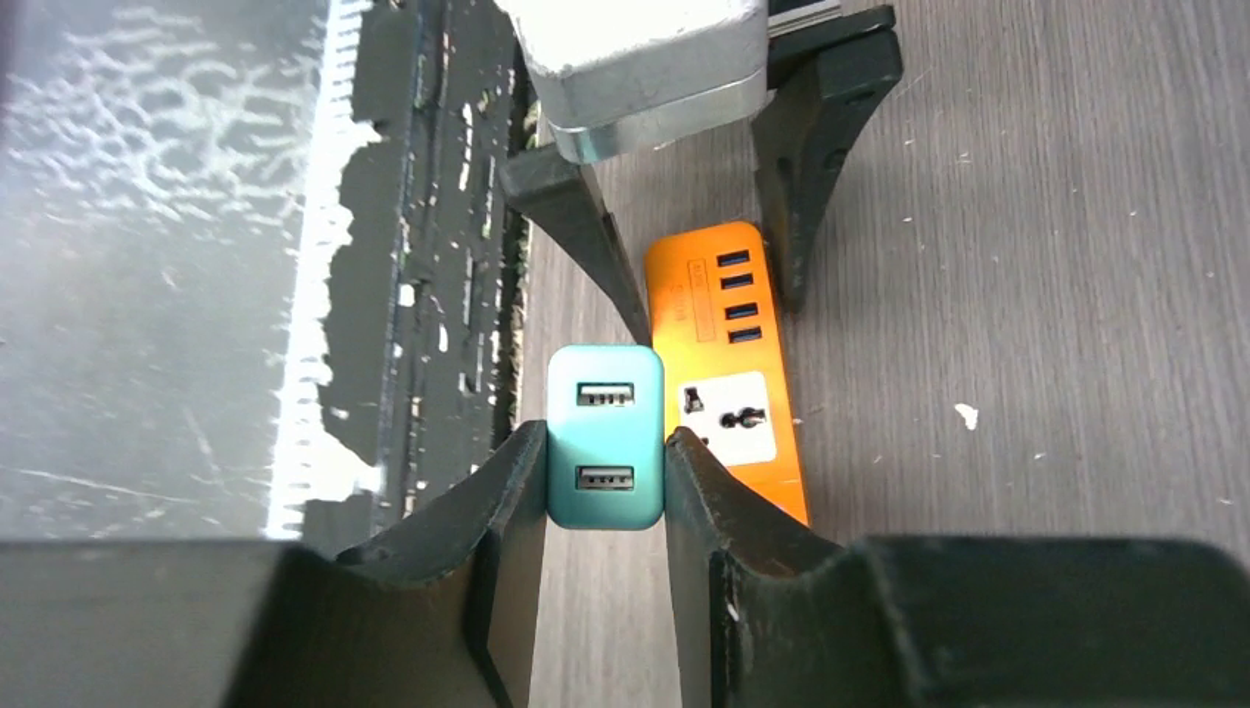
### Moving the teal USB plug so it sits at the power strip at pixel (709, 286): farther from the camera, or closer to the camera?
farther

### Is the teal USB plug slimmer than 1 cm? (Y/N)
N

